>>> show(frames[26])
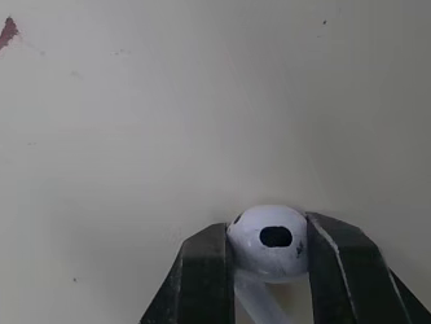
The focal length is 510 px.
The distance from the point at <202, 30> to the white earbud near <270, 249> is 1.7 inches.
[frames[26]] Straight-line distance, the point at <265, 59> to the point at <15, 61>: 2.0 inches.
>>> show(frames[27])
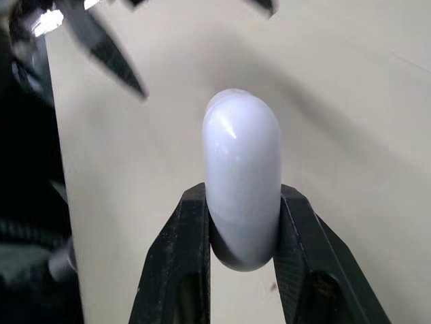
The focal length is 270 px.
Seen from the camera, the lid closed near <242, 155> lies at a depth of 2.5 inches.
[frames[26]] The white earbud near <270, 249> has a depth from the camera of 3.6 inches.
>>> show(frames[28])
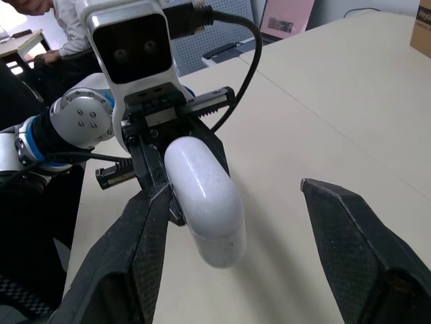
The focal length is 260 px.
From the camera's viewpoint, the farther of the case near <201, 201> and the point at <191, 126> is the point at <191, 126>.
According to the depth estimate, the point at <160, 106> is 6.5 inches from the camera.
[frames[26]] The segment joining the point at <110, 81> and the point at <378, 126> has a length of 2.1 inches.
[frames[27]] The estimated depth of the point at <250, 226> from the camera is 2.7 inches.
